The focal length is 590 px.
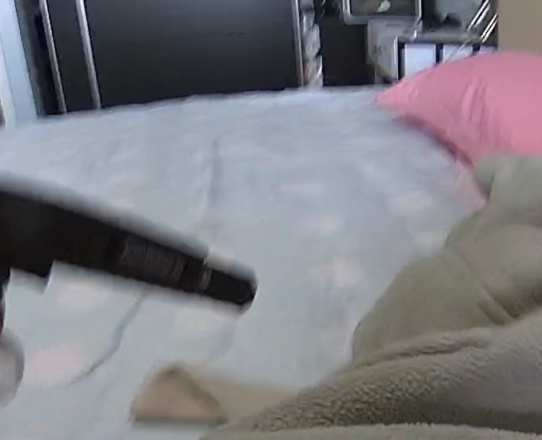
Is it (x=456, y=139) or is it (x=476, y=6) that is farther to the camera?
(x=476, y=6)

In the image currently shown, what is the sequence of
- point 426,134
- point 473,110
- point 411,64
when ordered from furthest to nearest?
1. point 411,64
2. point 426,134
3. point 473,110

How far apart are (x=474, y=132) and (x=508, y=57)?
231 mm

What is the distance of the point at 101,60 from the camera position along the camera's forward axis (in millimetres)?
2535

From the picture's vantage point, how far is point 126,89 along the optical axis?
2.60 m

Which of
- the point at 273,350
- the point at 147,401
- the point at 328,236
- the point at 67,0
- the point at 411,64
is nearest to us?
the point at 147,401

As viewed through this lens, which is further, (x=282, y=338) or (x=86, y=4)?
(x=86, y=4)

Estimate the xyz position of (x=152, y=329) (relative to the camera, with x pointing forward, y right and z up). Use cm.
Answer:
(69.2, -14.1, -12.9)

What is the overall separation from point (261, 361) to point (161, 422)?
143mm

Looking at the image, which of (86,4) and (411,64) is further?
(86,4)

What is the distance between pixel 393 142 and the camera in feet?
4.15

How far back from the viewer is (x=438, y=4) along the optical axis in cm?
250.6

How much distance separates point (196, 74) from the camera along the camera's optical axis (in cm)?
258.8

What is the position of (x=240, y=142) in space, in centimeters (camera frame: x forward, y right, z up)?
(130.1, -6.5, 17.0)

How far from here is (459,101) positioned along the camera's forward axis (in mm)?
1130

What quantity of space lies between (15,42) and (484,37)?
1895 millimetres

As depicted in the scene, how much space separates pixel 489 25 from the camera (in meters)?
1.91

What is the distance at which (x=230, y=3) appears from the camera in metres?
2.47

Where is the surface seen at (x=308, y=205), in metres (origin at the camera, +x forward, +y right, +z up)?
(0.991, 0.061, 0.025)

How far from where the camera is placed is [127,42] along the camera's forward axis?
2.51 m

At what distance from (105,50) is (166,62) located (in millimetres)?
275

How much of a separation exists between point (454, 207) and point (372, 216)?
0.15 metres

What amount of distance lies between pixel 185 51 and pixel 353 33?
2.438 ft
